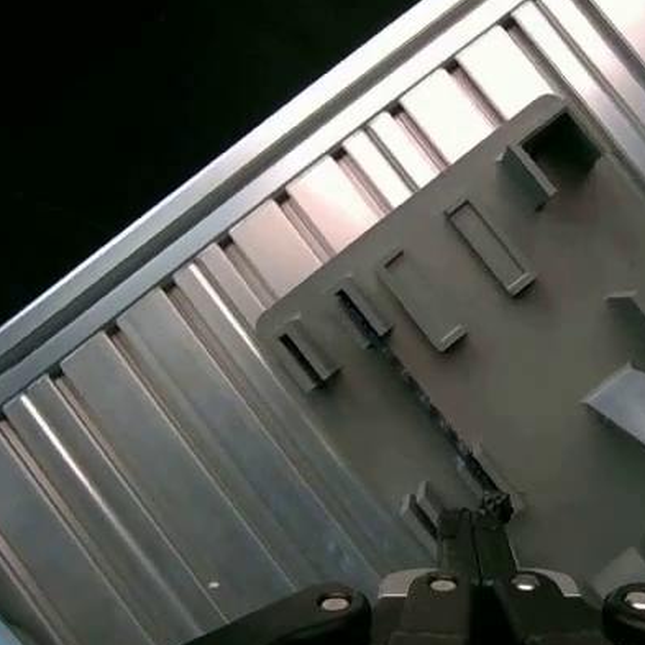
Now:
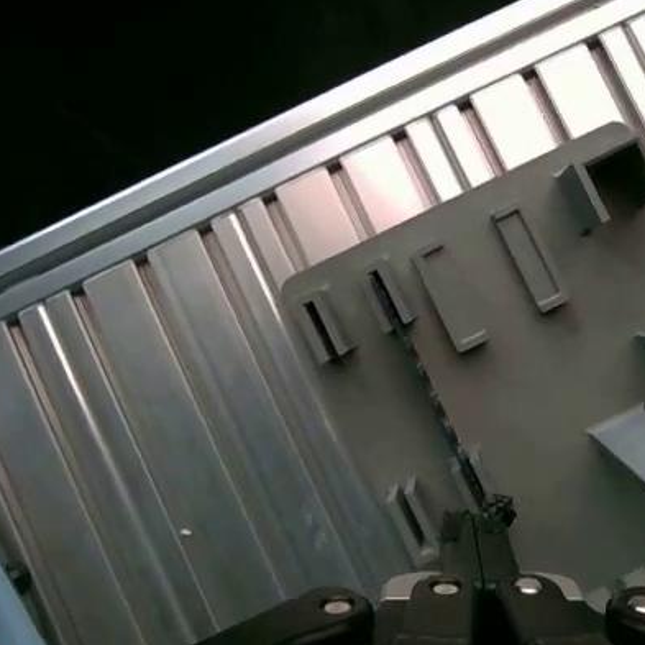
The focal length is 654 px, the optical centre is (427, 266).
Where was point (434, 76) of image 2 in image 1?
[360, 87]
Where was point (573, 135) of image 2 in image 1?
[507, 117]
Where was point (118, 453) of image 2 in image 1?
[131, 523]
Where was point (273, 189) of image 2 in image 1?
[226, 232]
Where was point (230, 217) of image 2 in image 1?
[191, 268]
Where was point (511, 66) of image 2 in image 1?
[433, 62]
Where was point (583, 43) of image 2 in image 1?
[498, 25]
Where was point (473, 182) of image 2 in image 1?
[420, 183]
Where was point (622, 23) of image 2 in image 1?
out of view
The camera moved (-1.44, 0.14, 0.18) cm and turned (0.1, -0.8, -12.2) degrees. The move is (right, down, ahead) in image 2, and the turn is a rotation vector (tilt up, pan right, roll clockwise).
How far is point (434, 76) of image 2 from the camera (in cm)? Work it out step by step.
Same point in image 1: (360, 87)
Lens distortion: small
Without the rotation = (360, 87) rotated by (-0.1, 0.8, 12.2) degrees = (408, 79)
Parallax in x = 408 - 434 = -26 px
Pixels from centre = 408 - 427 = -19 px
Depth = (focal length · move right - pixels from centre · move ahead) / parallax = (654 · (-1.44) - (-19) · 0.18) / (-26) = (-941.76 - (-3.42)) / (-26) = -938.34 / (-26) = 36.1 cm
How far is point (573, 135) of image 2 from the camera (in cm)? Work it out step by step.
Same point in image 1: (507, 117)
Lens distortion: small
Without the rotation = (507, 117) rotated by (-0.1, 0.8, 12.2) degrees = (546, 139)
Parallax in x = 546 - 573 = -27 px
Pixels from centre = 546 - 427 = 119 px
Depth = (focal length · move right - pixels from centre · move ahead) / parallax = (654 · (-1.44) - 119 · 0.18) / (-27) = (-941.76 - 21.42) / (-27) = -963.18 / (-27) = 35.7 cm
